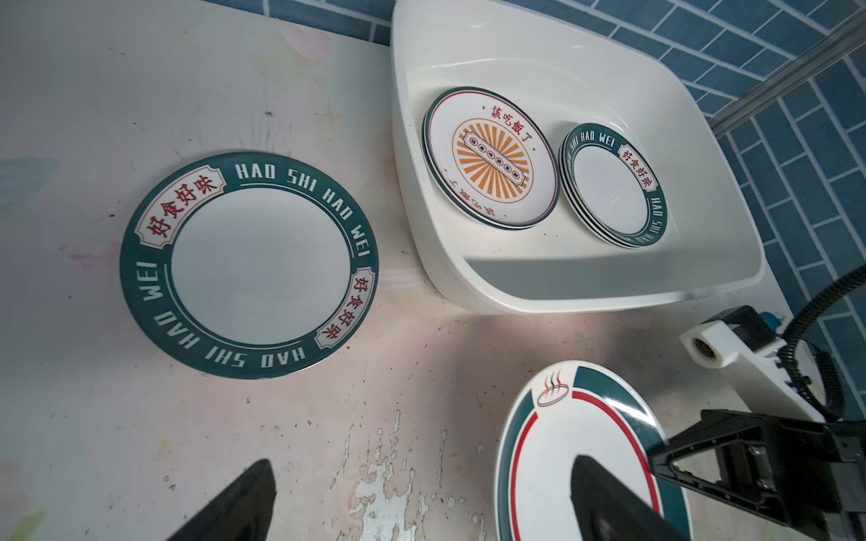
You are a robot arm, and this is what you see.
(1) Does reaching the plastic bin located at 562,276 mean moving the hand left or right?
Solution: right
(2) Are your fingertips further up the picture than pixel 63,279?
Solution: no
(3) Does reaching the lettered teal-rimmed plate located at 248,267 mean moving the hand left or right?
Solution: left
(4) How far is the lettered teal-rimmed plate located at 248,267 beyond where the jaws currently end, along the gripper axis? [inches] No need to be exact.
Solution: 7 in
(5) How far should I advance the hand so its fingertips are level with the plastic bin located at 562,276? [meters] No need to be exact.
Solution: 0.28 m
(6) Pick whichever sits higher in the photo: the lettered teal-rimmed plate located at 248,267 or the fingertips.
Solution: the lettered teal-rimmed plate located at 248,267
